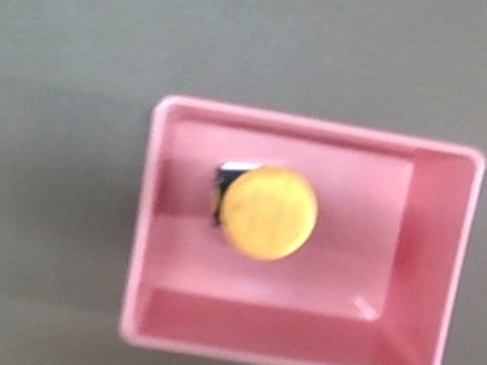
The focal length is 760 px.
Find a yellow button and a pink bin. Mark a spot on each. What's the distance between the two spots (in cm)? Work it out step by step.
Yellow button: pixel (269, 209), depth ≈ 31.3 cm
Pink bin: pixel (359, 303), depth ≈ 40.4 cm
Gap across the image ≈ 7.3 cm
Depth gap = 40.4 - 31.3 = 9.1 cm
Total distance = sqrt(gap across the image^2 + depth gap^2) = sqrt(7.3^2 + 9.1^2) = 11.7 cm
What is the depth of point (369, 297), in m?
0.404
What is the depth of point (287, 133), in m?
0.381
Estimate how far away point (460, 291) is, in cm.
40.8
